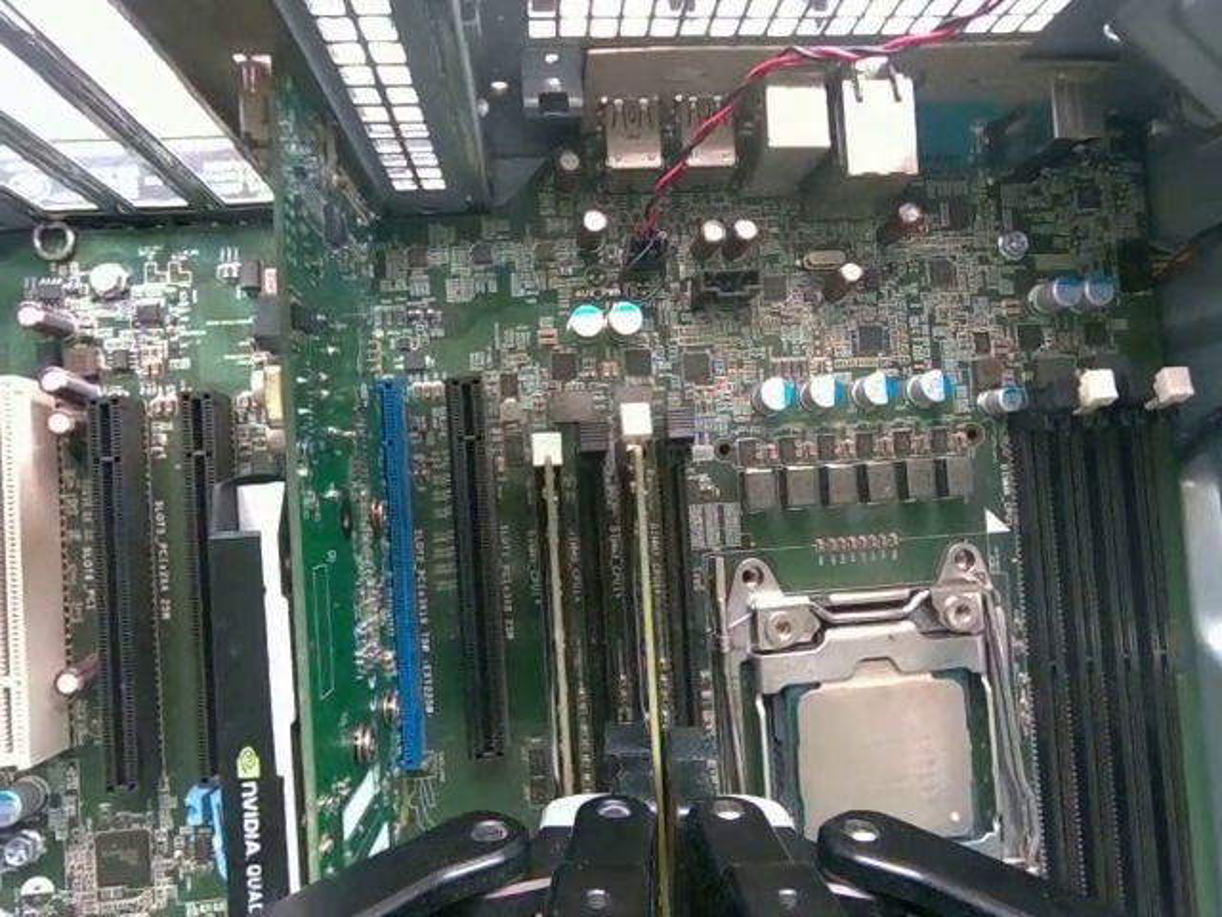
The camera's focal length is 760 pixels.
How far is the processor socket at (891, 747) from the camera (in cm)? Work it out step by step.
Real size ≈ 4.4 cm
Edge pixels: (799, 750), (971, 746)
Size in the image = √((971 - 799)² + (750 - 746)²) = 172 px
Distance from the camera = focal length · real size / size in the image = 760 · 4.4 / 172 = 19.4 cm
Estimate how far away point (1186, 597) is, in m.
0.201
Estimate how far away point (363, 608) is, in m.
0.145
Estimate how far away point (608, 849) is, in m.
0.101
